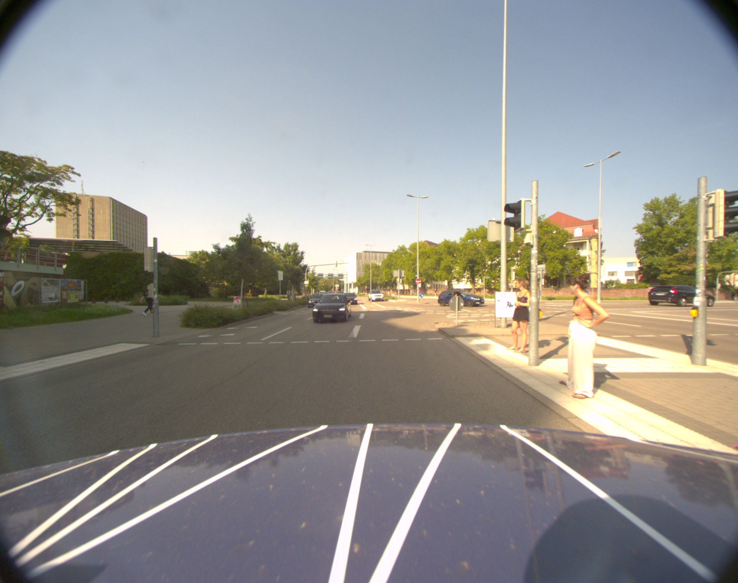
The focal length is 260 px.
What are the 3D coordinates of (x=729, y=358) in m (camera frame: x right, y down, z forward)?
(8.07, 1.43, 5.83)

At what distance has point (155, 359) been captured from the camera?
6826mm

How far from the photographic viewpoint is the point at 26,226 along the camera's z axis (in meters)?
30.7

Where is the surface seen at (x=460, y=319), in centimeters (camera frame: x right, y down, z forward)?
(486, 134, 1393)

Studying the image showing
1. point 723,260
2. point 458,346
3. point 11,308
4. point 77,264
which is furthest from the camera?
point 723,260

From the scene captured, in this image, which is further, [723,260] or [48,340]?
[723,260]

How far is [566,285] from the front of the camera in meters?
67.9

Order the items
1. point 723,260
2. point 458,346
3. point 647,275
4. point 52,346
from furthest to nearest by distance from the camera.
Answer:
point 647,275 → point 723,260 → point 52,346 → point 458,346

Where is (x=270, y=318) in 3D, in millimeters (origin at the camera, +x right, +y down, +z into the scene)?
(-6329, 1553, 16347)

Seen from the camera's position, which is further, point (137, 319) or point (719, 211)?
point (137, 319)

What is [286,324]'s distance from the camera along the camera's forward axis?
1327 centimetres

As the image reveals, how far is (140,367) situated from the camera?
20.1 feet

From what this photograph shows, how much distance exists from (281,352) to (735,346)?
12247 mm

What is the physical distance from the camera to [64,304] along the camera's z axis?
15.0m

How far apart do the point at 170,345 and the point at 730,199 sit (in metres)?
13.8

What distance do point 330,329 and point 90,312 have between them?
519 inches

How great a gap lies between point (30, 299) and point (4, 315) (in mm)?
2386

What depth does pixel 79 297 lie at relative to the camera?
1566 cm

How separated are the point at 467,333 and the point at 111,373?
9.56 metres

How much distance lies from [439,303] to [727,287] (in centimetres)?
7417

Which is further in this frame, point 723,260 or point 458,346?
point 723,260

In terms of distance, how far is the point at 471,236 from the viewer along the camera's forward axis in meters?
67.3

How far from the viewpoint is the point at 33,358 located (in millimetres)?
6690
